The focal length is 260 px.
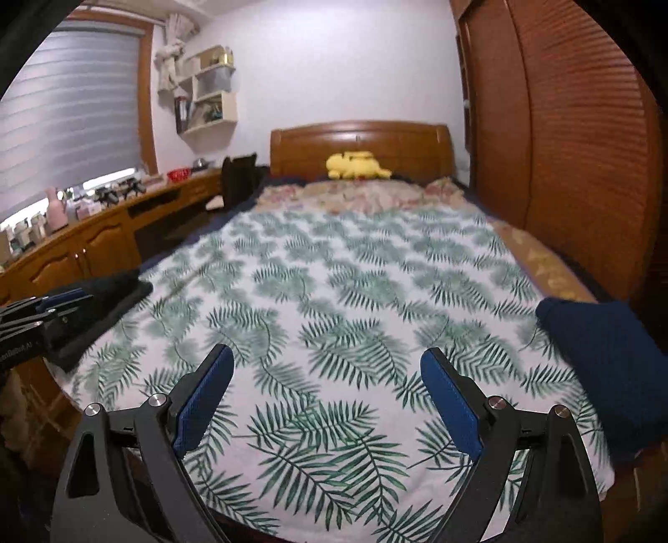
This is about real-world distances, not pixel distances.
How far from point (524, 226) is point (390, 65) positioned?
5.385 ft

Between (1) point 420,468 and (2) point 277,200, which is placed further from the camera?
(2) point 277,200

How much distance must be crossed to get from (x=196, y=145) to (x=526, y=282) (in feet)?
8.86

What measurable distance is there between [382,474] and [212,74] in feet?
8.49

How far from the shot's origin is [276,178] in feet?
6.02

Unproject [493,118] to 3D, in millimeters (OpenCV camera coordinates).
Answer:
(950, -896, 1029)

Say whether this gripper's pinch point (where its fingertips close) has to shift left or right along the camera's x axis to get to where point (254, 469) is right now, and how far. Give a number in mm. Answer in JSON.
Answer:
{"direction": "left", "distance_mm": 81}

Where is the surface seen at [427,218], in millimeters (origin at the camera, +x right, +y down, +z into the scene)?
(413, -235, 976)

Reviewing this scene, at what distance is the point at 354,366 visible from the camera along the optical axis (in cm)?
36.9

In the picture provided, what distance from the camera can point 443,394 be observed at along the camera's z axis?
0.09 metres

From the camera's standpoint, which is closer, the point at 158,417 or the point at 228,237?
the point at 158,417

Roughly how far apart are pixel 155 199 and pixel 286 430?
1.65 m

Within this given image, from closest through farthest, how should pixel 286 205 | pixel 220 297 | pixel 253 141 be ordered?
1. pixel 220 297
2. pixel 286 205
3. pixel 253 141

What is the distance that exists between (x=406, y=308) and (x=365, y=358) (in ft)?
0.54

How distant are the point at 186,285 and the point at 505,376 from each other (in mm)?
748

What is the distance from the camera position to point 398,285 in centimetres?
57.7

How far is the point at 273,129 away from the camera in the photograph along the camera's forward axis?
190.6cm

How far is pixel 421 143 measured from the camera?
1.71 meters

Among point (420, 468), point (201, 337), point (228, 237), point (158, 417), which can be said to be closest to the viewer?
point (158, 417)

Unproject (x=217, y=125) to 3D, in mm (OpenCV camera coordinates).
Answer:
(-1023, -1408, 1948)

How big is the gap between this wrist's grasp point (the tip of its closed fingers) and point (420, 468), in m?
0.21

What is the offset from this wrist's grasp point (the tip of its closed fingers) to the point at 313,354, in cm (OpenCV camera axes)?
(-2.3, 9.0, 27.0)

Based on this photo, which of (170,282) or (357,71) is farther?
(357,71)

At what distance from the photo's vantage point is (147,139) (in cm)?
146.4

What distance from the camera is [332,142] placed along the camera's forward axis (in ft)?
5.99

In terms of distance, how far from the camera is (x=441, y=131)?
1.65 meters

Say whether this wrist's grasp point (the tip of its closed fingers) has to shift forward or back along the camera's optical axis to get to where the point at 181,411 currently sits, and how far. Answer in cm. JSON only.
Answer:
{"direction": "back", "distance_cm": 6.3}
